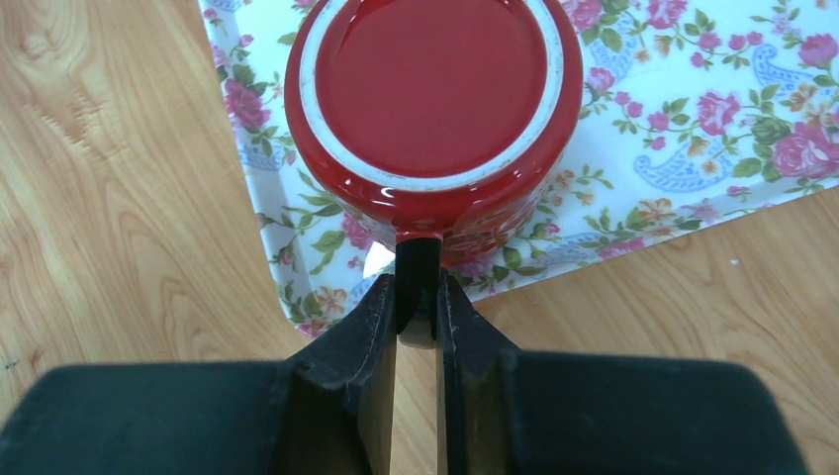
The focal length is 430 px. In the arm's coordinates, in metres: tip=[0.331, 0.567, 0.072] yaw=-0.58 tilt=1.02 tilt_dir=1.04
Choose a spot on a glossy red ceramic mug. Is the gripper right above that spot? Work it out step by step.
Glossy red ceramic mug: at (435, 83)
Where the gripper would land: (412, 288)
Error right in the image: about 0.016 m
Error up in the image: about 0.055 m
Image right, in the arm's axes = (cos(yaw), sin(yaw)) = (cos(-0.58), sin(-0.58)) = (0.836, -0.548)
Image up, in the arm's axes = (-sin(yaw), cos(yaw)) = (0.548, 0.836)
Move = error right * image right + error up * image up = 0.016 * (0.836, -0.548) + 0.055 * (0.548, 0.836) = (0.044, 0.037) m
Goal = tip + move = (0.331, 0.567) + (0.044, 0.037) = (0.375, 0.604) m
Length of the move = sqrt(0.044^2 + 0.037^2) = 0.057 m
Lined up (within 0.02 m)? 0.057 >= 0.02, so no
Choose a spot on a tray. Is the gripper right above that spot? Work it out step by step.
Tray: at (706, 141)
Where the gripper would land: (412, 288)
Error right in the image: about 0.132 m
Error up in the image: about 0.064 m
Image right, in the arm's axes = (cos(yaw), sin(yaw)) = (cos(-0.58), sin(-0.58)) = (0.836, -0.548)
Image up, in the arm's axes = (-sin(yaw), cos(yaw)) = (0.548, 0.836)
Move = error right * image right + error up * image up = 0.132 * (0.836, -0.548) + 0.064 * (0.548, 0.836) = (0.145, -0.019) m
Goal = tip + move = (0.331, 0.567) + (0.145, -0.019) = (0.476, 0.548) m
Length of the move = sqrt(0.145^2 + (-0.019)^2) = 0.146 m
Lined up (within 0.02 m)? 0.146 >= 0.02, so no
